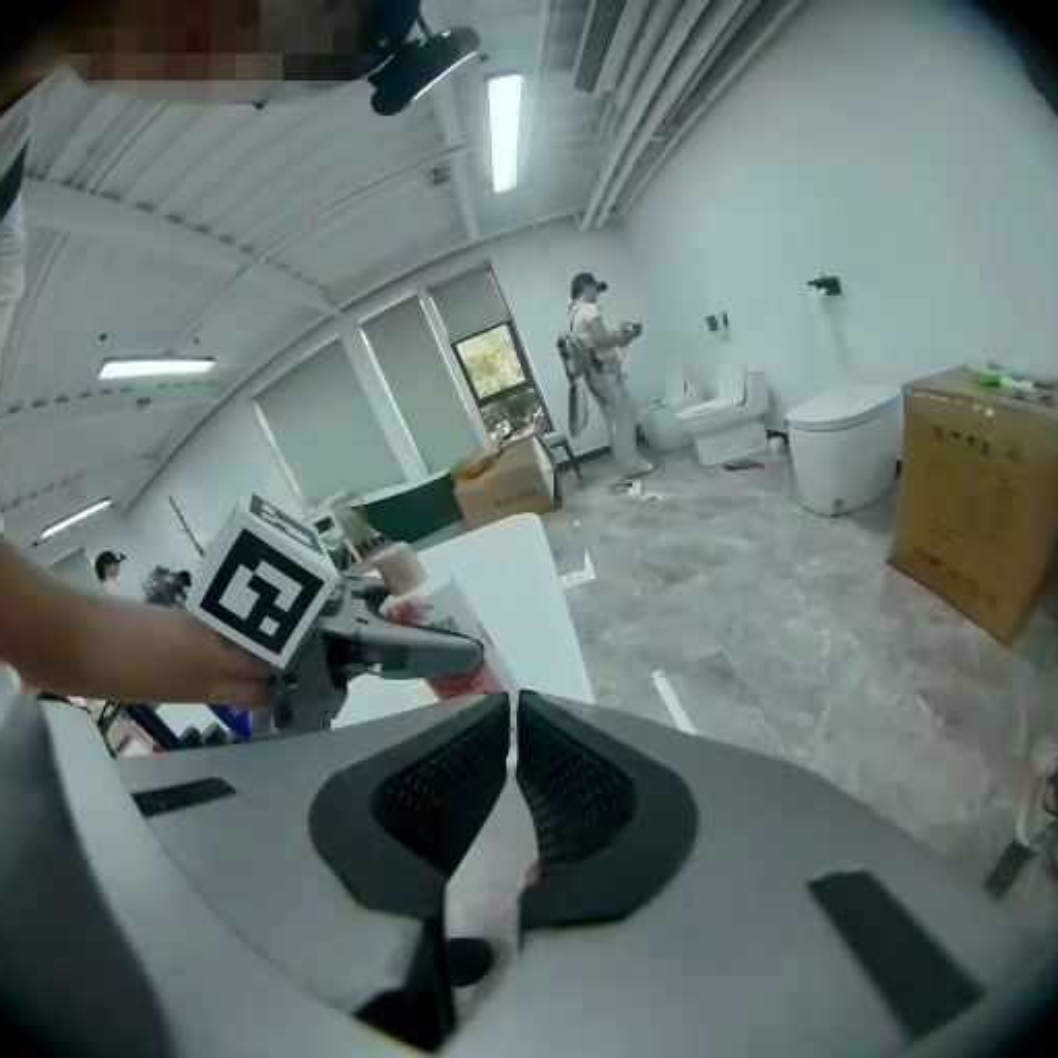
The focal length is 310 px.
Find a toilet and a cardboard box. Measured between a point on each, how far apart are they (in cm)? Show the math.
Toilet: at (726, 428), depth ≈ 210.8 cm
Cardboard box: at (519, 482), depth ≈ 253.4 cm
Gap in the image plane ≈ 166.4 cm
Depth gap = 253.4 - 210.8 = 42.6 cm
Straight-line distance = √(gap in the image plane² + depth gap²) = √(166.4² + 42.6²) = 171.8 cm
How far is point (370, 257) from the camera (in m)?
2.45
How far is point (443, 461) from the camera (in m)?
3.88
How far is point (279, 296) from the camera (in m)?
2.25
